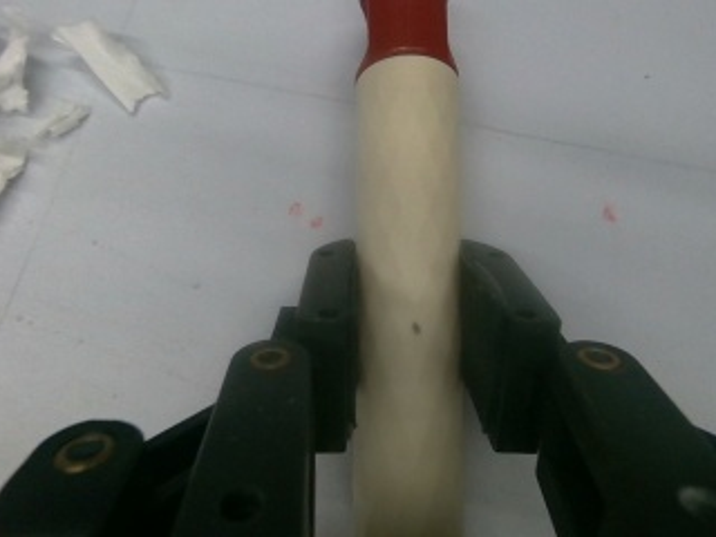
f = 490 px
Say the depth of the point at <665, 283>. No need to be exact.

11 cm

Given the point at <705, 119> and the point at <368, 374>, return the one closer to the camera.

the point at <368, 374>

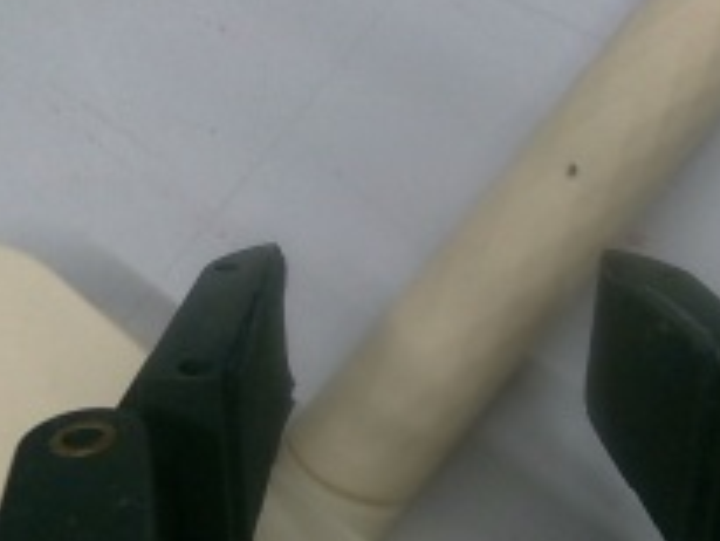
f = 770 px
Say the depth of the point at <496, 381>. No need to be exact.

12 cm

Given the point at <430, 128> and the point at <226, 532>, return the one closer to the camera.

the point at <226, 532>

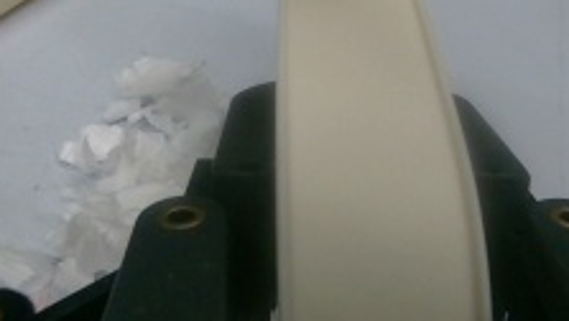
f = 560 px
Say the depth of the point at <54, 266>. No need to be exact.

16 cm

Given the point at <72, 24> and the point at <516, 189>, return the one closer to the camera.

the point at <516, 189>

